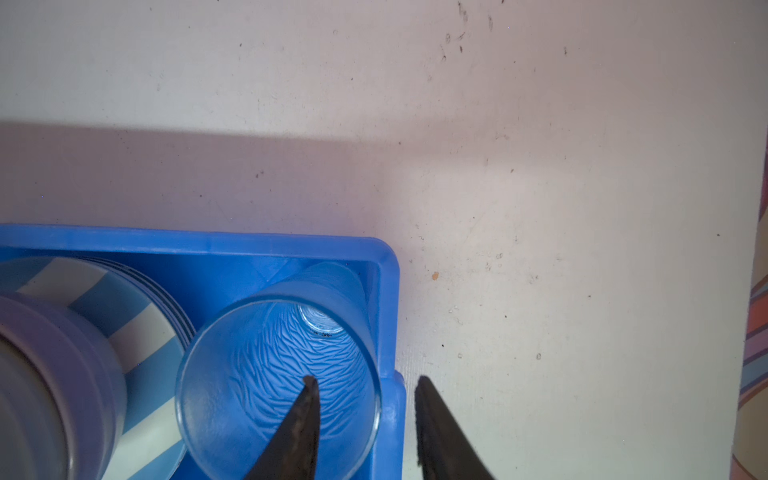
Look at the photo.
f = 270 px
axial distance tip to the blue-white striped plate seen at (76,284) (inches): 4.0
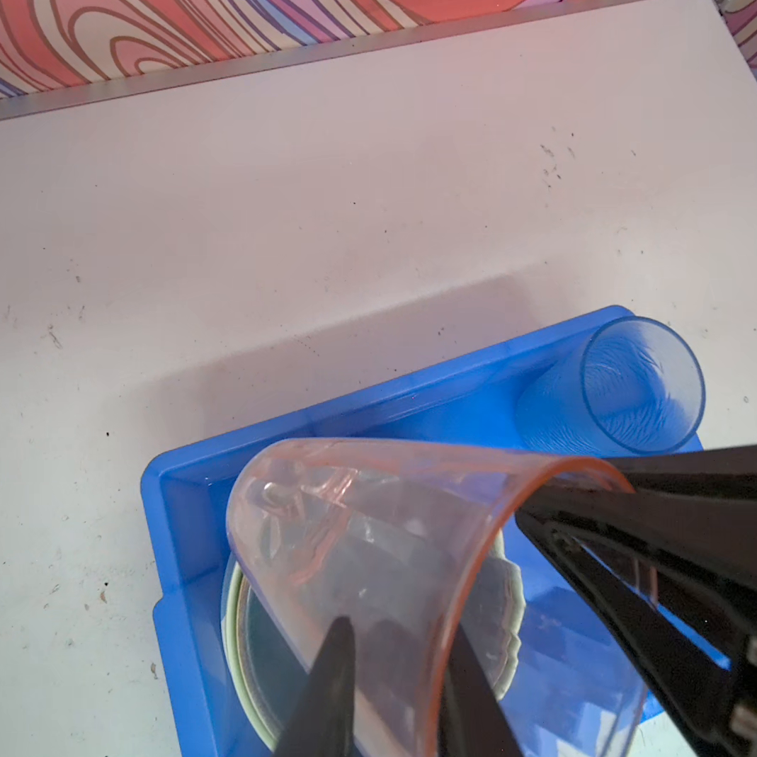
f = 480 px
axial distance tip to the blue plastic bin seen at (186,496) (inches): 7.7
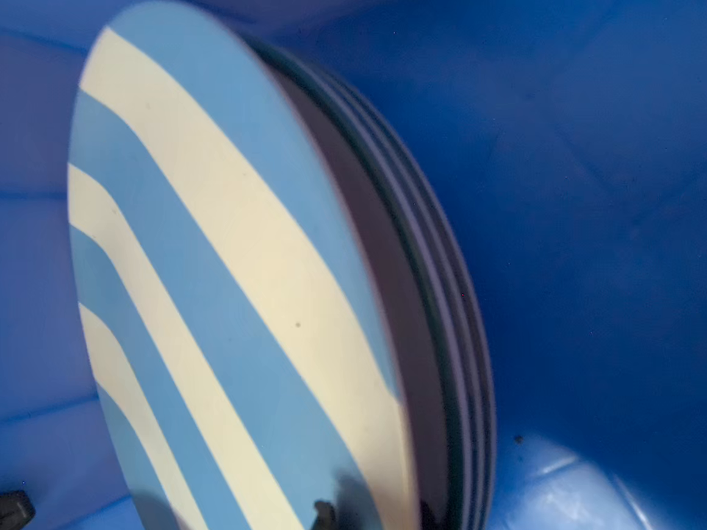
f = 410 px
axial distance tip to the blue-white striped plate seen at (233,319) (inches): 1.3
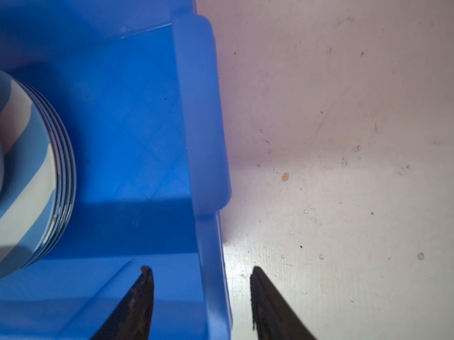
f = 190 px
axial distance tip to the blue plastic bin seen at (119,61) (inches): 6.5
